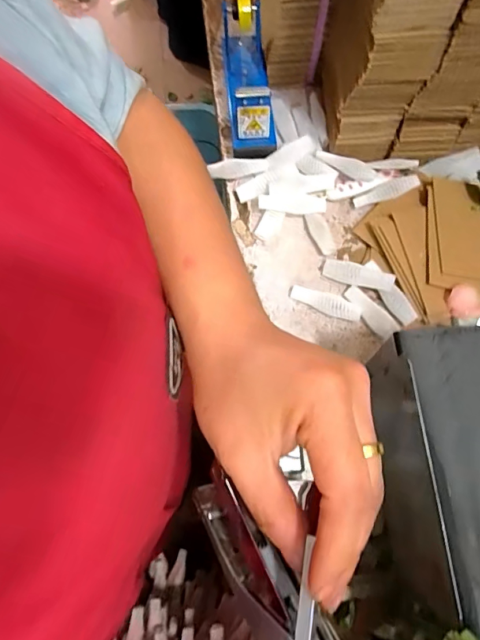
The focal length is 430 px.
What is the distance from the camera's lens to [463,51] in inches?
16.40

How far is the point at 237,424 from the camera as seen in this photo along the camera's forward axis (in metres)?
0.186

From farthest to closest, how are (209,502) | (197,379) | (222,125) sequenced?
(222,125) > (209,502) > (197,379)

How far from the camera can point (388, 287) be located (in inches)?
20.39

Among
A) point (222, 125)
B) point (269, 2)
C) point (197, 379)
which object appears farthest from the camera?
point (222, 125)

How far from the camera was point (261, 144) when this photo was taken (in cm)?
58.3

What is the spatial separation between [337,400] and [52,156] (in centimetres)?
15.1

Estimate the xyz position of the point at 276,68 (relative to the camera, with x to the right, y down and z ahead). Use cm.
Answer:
(5.7, -38.3, 62.3)

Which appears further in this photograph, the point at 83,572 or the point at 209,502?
the point at 209,502

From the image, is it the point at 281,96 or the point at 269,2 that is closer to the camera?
the point at 269,2

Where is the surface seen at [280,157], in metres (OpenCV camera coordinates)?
(0.058, -0.227, 0.578)

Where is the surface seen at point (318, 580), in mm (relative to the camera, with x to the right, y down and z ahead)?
(30, 93, 165)

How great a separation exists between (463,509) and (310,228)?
36.5 centimetres

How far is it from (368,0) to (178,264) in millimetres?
383

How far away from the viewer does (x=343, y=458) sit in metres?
0.159

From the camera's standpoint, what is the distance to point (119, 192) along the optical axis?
0.219 m

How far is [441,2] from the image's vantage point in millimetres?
376

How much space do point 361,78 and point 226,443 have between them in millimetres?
435

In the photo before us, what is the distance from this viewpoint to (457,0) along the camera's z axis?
374 millimetres

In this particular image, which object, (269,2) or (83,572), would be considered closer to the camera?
(83,572)

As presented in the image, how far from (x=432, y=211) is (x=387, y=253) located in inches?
3.50

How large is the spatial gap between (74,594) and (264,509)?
73mm

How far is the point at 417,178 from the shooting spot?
1.824ft
